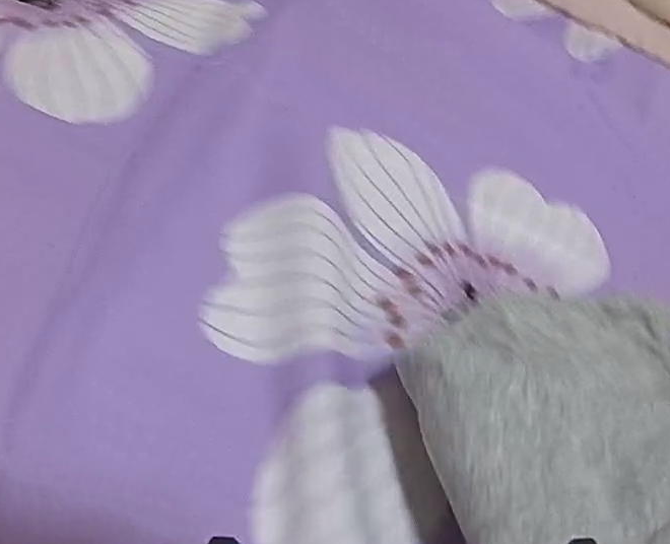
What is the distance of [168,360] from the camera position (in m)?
0.181

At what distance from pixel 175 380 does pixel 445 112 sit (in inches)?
9.52

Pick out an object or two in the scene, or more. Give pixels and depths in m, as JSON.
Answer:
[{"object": "purple flowered sheet", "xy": [5, 297], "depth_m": 0.172}, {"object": "grey sweatshirt", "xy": [626, 440], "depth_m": 0.185}]

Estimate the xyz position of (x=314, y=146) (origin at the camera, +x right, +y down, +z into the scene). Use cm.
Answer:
(-1.0, -5.7, 27.8)

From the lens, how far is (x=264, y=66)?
307mm

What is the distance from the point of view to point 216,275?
0.210 meters

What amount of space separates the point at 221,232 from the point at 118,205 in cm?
3.9

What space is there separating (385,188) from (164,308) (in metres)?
0.126

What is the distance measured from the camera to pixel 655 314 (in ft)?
0.925

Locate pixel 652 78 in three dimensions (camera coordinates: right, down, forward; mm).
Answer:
(279, -190, 500)

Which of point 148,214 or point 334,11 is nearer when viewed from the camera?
point 148,214

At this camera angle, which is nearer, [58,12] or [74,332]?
[74,332]

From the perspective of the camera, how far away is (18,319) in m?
0.170

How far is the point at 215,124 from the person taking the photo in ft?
0.855

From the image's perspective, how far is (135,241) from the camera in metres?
0.205

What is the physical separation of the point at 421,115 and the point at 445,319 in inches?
5.75

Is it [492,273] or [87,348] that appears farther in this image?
[492,273]

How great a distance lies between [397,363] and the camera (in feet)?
0.657
